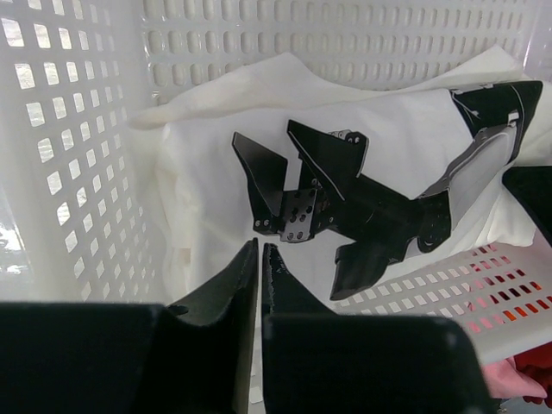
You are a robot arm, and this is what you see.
fingertips to the basket located at [84, 64] under 0.08 meters?
No.
Is the white cloth located at [208, 219] still farther away than 0.01 meters along the line the tool tip is pointing?
Yes.
distance gripper fingertips→the pink cloth located at [506, 383] (meters)?
About 0.377 meters from the pink cloth located at [506, 383].
Left of the end effector or right of it, where's the white cloth located at [208, 219]?
I'd say left.
